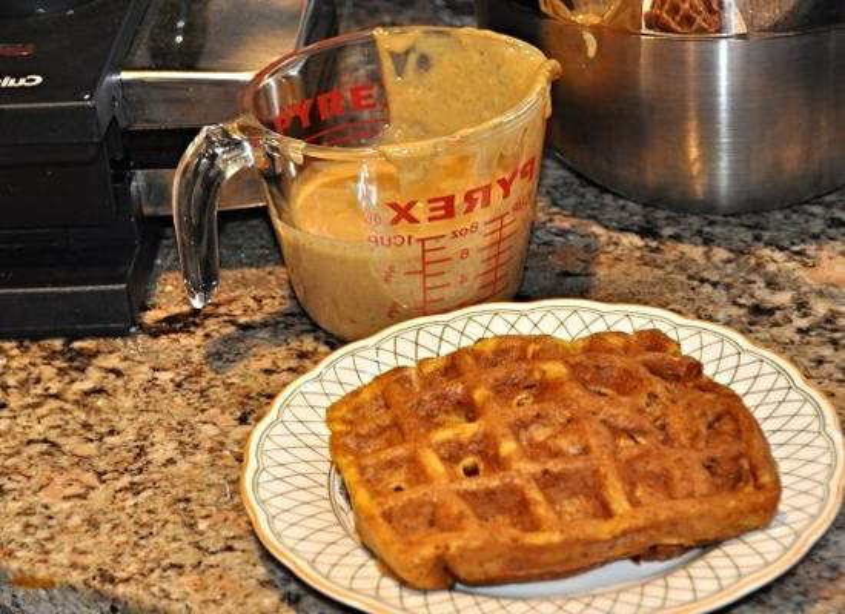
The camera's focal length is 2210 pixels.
Depth estimate for the belgian waffle seen at (549, 459), please. In centimetres, please.
About 58.1 cm

33 cm: is the glass cup handle farther than that from the camera? (Y/N)
Y

What's the distance to the glass measuring cup from the camera position (centimetres)?
About 64.1 cm

Going by depth from the camera, is the spot at pixel (807, 218) the nearer one relative to the spot at pixel (768, 511)? (Y/N)
N

Find the depth of the spot at pixel (407, 324). In centimetres, please.
About 65.2 cm

